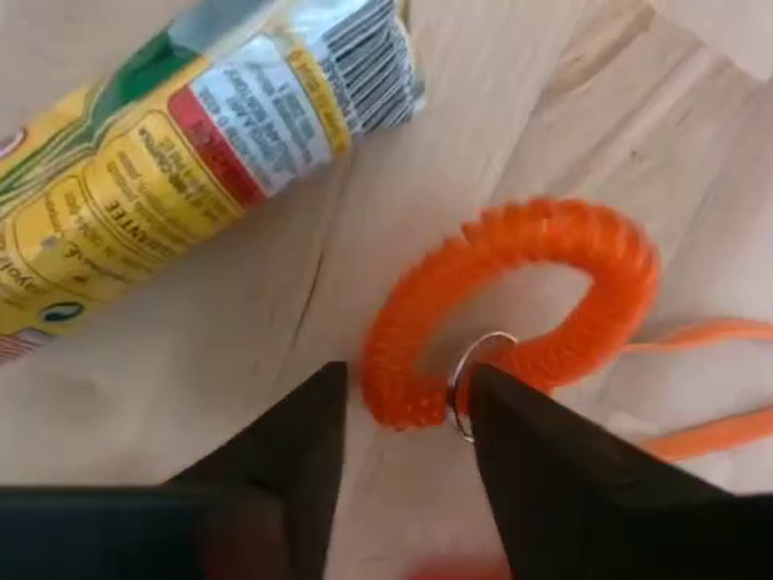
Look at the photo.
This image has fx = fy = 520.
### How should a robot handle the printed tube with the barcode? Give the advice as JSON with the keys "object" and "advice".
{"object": "printed tube with a barcode", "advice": "Grip it gently around the body and avoid squeezing hard, since the contents could be pushed out."}

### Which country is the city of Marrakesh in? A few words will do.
Morocco, in North Africa

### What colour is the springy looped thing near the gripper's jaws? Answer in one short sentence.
It is bright orange.

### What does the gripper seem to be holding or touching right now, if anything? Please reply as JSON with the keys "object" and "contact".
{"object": "coiled keyring with a metal ring", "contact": "the jaws are open around part of it, but a firm grip isn't clear"}

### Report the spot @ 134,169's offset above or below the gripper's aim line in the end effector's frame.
47 mm up

